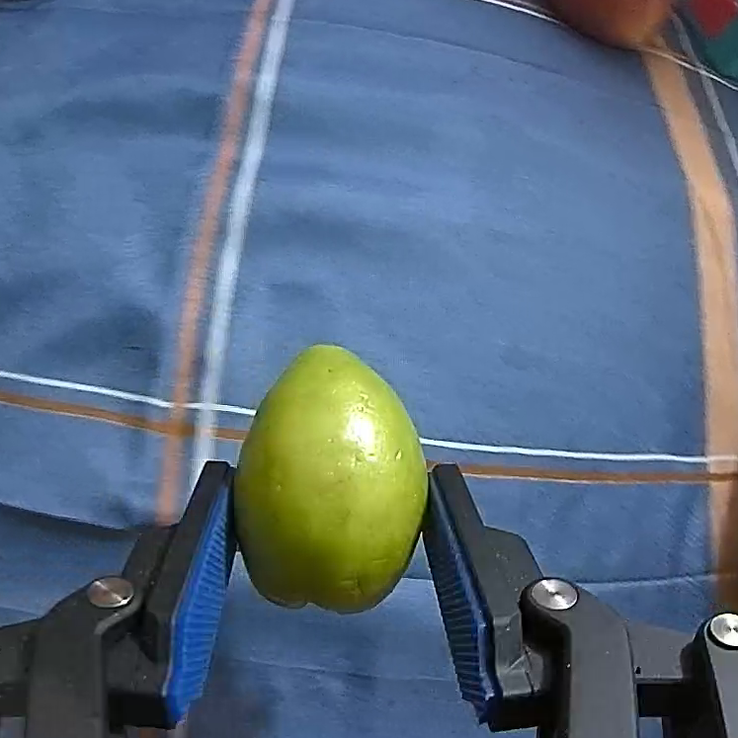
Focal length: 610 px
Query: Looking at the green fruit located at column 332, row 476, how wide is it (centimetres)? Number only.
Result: 3.5
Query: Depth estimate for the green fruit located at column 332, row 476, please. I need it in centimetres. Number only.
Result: 10.0
